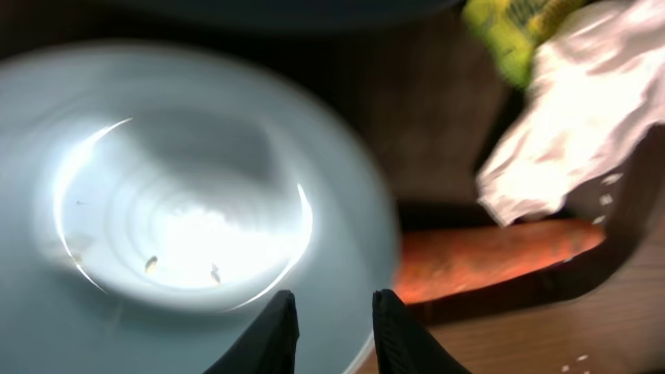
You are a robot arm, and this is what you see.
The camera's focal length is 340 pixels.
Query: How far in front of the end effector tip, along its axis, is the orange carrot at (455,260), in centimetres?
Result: approximately 3.8 centimetres
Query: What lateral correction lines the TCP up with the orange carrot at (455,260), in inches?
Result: right 1.9 inches
